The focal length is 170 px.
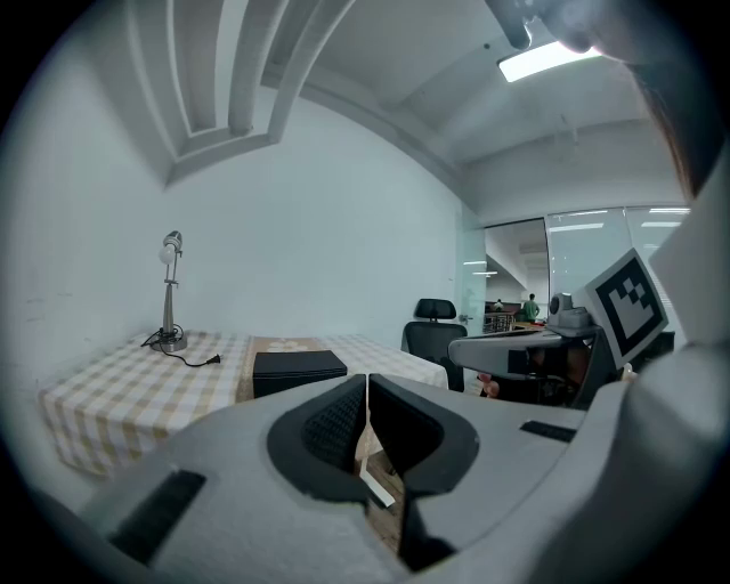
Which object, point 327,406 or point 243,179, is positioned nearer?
point 327,406

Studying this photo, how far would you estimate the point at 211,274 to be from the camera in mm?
651

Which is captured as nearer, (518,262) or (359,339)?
(359,339)

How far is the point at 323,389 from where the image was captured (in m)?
0.08

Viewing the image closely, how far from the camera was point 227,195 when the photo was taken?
666 mm

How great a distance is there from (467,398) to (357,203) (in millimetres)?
1219

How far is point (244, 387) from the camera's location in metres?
0.35

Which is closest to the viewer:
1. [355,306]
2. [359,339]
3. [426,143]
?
[359,339]

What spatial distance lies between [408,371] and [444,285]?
133.2 cm

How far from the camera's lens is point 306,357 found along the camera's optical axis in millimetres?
403

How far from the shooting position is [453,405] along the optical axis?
0.06m

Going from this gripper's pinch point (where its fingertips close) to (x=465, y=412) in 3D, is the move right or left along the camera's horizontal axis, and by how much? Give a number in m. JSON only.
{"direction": "right", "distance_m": 0.033}

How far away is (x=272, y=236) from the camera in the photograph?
0.81 meters

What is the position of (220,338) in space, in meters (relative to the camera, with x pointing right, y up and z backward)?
(-0.665, -0.221, -0.640)

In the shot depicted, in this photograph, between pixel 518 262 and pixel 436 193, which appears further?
pixel 518 262

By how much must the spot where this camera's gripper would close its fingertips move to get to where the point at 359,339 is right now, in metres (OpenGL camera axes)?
(-0.039, -0.235, -0.878)

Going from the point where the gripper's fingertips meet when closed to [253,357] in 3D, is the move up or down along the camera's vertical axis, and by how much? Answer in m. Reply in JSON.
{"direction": "down", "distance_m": 0.193}

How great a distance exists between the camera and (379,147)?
120.4cm

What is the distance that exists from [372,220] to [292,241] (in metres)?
0.58

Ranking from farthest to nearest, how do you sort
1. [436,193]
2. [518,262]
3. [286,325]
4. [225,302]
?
[518,262] > [436,193] > [286,325] > [225,302]

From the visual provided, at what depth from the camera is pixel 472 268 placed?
6.689 ft

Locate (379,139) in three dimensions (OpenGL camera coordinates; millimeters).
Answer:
(122, 1309, -1204)

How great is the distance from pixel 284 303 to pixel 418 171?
1704 millimetres

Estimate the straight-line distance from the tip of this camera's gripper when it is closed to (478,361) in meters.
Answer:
0.10

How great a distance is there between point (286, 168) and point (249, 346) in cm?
97.1

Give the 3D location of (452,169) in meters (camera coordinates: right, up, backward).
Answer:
(1.367, 1.905, -2.198)

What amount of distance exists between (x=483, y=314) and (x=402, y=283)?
67.68 inches
